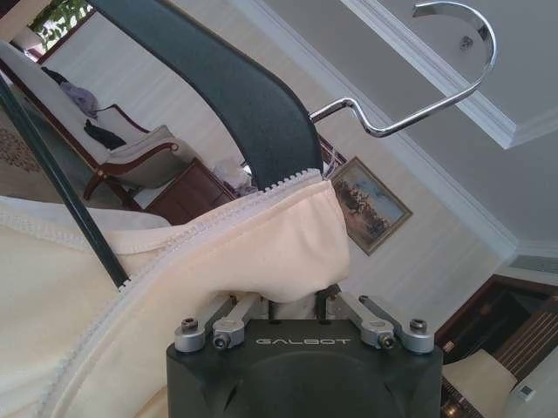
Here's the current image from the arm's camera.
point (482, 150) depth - 8.8 ft
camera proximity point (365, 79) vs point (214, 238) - Point (214, 238)
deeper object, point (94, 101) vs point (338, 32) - Point (94, 101)
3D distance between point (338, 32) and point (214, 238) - 10.7 ft
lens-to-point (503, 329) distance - 10.3 ft
